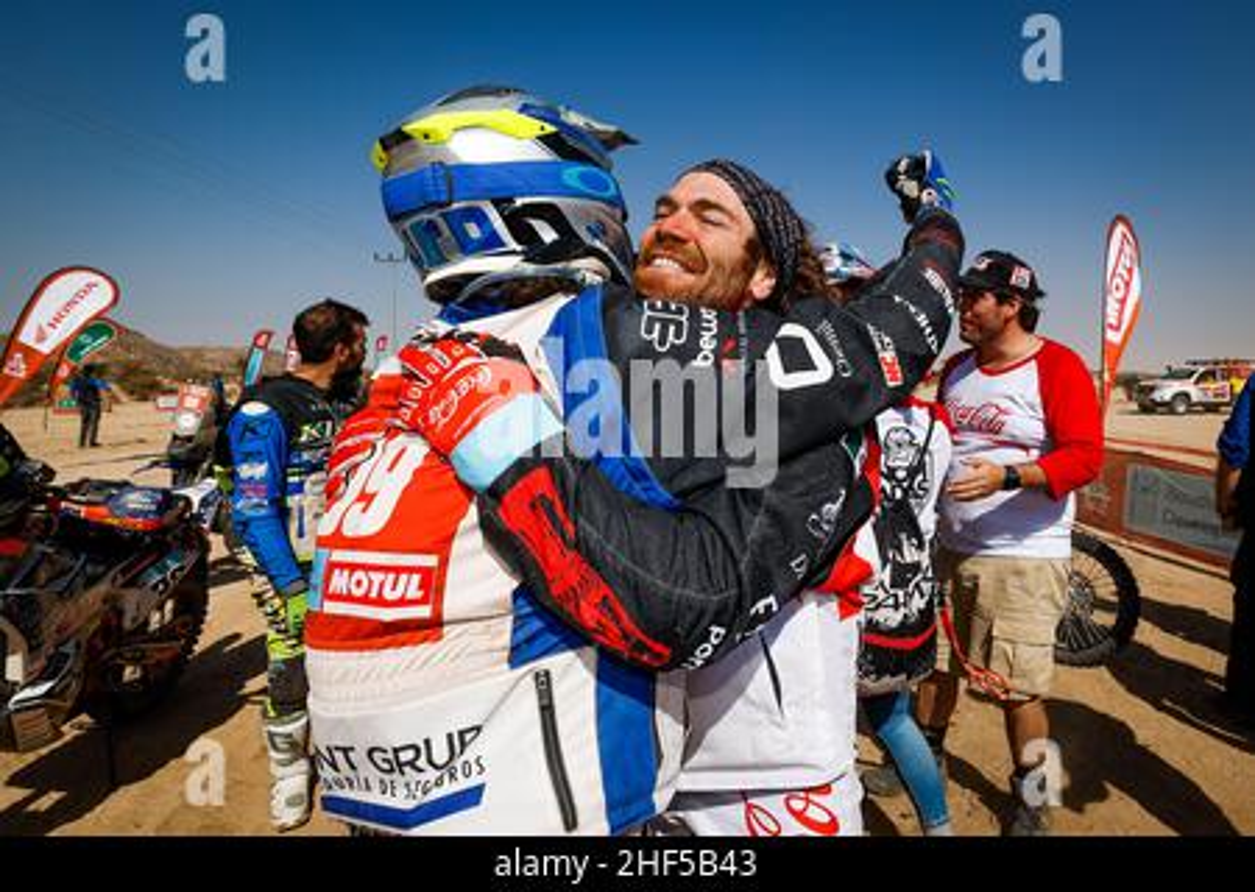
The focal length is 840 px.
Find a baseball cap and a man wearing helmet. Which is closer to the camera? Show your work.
Baseball cap: pixel (1002, 274), depth ≈ 223.4 cm
Man wearing helmet: pixel (681, 536), depth ≈ 96.3 cm
Compare the depths: 96.3 < 223.4
Closer to the camera: man wearing helmet
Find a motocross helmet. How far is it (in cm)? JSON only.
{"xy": [503, 190], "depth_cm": 117.2}
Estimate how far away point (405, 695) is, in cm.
99.7
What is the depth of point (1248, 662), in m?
2.865
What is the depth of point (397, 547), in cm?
100.1
